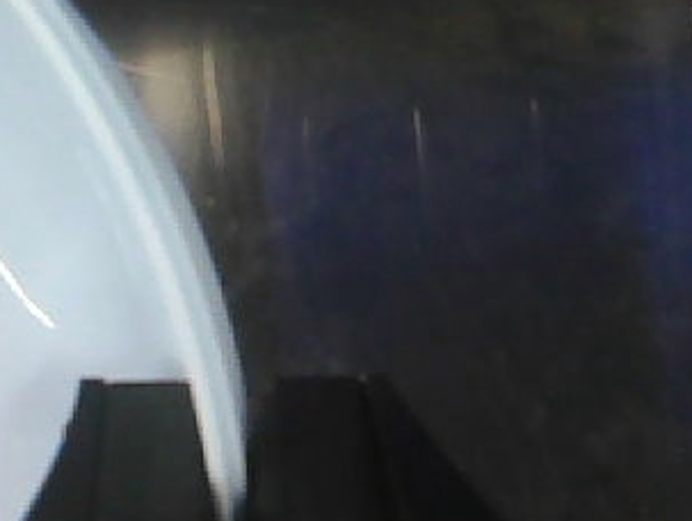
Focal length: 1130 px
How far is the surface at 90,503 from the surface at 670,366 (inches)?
The distance is about 10.7 inches.

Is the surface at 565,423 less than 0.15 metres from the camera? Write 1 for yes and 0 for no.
0

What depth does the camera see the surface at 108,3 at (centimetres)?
Maybe 50.6 centimetres.

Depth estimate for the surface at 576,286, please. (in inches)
14.3 inches.

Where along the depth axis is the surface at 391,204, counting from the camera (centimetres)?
Looks like 39.8 centimetres.

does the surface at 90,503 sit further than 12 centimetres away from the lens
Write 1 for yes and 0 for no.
0

